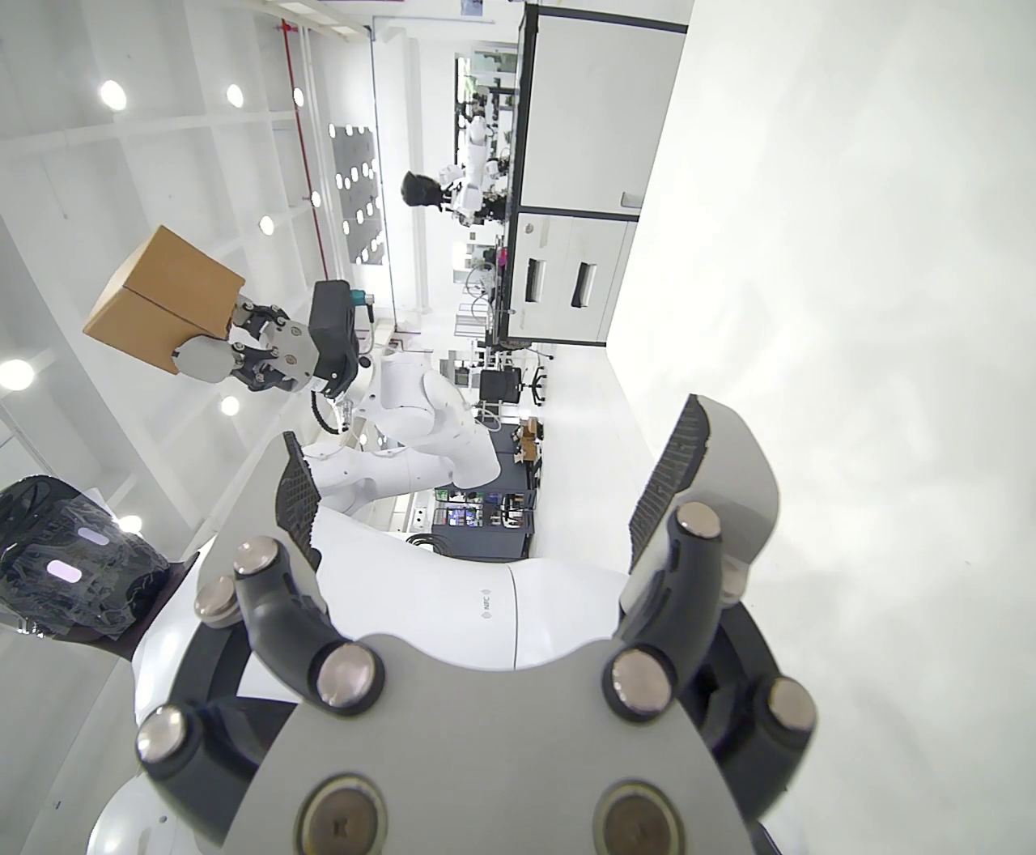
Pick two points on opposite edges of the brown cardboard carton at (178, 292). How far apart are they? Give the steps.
Real size ≈ 11.0 cm
Opposite edges: (136, 357), (203, 254)
Size in the image = √((203 - 136)² + (357 - 254)²) = 123 px
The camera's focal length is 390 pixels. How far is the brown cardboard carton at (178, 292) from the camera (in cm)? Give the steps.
Depth = focal length × real size / size in the image = 390 × 11.0 / 123 = 34.9 cm
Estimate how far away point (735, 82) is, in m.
0.407
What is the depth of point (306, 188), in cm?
580.3
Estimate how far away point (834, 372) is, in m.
0.278
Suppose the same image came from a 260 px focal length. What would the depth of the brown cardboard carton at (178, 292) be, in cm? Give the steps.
Depth = focal length × real size / size in the image = 260 × 11.0 / 123 = 23.3 cm
